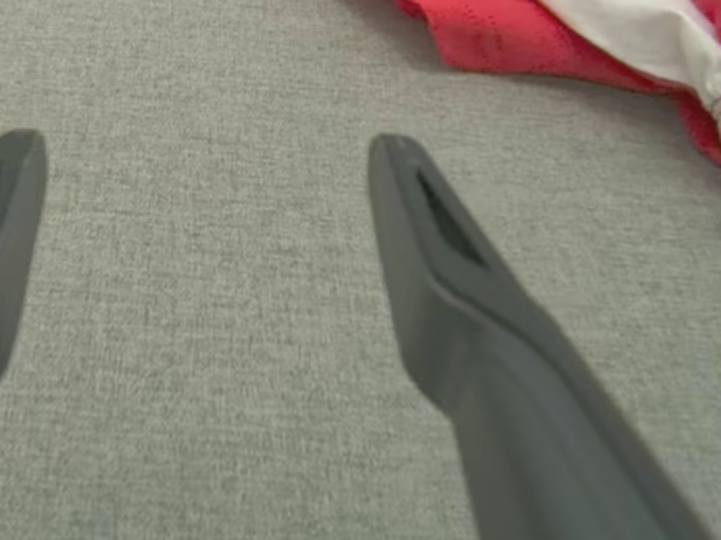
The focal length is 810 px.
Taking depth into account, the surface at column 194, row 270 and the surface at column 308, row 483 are 54mm apart.
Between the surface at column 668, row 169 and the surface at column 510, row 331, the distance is 192mm.
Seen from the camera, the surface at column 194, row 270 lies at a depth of 194mm.
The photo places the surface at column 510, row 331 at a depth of 81mm.
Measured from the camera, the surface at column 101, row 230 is 194mm away.
